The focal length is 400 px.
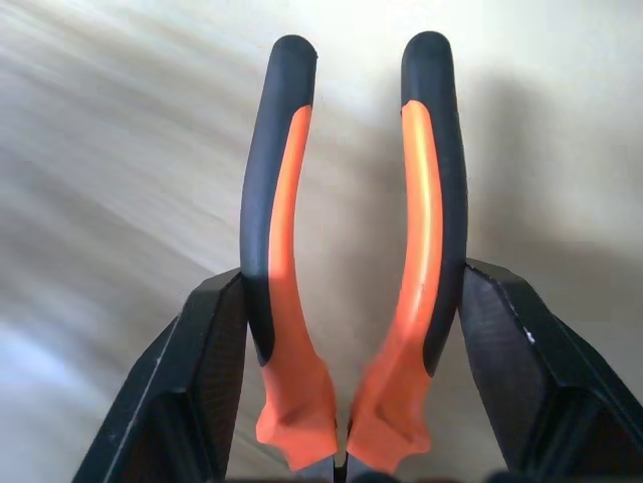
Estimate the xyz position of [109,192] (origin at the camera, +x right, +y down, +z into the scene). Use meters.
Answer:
(-0.083, -0.020, 0.158)

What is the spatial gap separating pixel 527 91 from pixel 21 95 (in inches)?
8.34

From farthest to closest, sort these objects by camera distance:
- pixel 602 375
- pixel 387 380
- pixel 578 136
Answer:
pixel 578 136
pixel 387 380
pixel 602 375

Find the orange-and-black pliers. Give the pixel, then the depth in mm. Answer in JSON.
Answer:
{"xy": [423, 221], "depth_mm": 86}

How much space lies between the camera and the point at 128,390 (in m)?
0.062

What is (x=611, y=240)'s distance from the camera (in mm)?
132

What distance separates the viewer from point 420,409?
0.087m

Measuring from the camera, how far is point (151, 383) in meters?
0.062

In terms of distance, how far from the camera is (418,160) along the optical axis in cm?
8.9

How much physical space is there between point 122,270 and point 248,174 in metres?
0.087

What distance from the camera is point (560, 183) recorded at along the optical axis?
5.41 inches

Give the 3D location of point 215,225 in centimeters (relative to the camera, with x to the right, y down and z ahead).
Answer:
(-3.8, -0.6, 14.8)

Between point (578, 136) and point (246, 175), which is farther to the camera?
point (578, 136)

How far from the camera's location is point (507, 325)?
0.237 ft

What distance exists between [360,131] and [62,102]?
0.130 m

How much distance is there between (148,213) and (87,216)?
27 millimetres

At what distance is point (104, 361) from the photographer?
0.469ft

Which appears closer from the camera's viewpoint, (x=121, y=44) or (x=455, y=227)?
(x=455, y=227)
